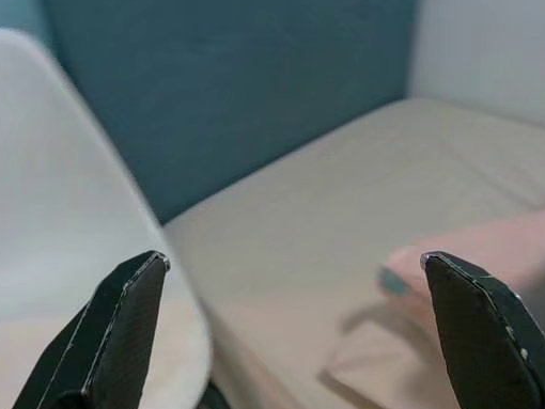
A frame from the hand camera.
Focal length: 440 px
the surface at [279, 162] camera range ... 928mm
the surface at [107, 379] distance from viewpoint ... 72mm
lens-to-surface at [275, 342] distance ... 568mm
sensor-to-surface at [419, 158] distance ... 894mm
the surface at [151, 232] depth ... 743mm
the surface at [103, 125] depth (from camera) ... 735mm
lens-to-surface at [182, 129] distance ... 814mm
